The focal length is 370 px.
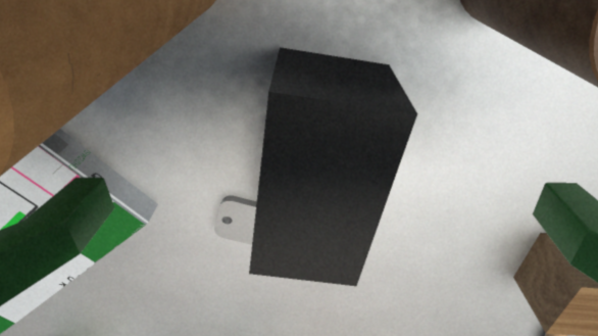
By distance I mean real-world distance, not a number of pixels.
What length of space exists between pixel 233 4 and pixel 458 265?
13.5 cm

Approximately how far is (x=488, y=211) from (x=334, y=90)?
0.092 metres

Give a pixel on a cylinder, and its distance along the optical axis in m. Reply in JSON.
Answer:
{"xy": [62, 54], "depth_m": 0.034}

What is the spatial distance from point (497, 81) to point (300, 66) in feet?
0.207

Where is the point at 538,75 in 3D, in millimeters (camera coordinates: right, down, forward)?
(73, -28, 112)

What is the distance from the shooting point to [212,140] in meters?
0.127

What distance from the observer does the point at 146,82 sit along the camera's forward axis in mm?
116

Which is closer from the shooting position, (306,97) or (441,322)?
(306,97)

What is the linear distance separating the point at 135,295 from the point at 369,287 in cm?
11.0

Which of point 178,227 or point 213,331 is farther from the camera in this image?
point 213,331

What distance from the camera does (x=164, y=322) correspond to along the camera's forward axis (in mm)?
185

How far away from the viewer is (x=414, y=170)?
0.132 m

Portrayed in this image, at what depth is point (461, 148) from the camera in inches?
4.97

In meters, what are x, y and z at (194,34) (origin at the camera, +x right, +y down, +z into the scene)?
(-0.031, -0.039, 0.108)

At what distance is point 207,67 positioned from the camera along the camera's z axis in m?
0.113

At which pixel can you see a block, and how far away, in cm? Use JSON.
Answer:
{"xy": [327, 164], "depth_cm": 9.0}

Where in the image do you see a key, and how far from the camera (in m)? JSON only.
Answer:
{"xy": [238, 220], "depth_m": 0.142}

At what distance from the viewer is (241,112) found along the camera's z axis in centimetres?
12.1

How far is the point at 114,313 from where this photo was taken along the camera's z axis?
0.182m
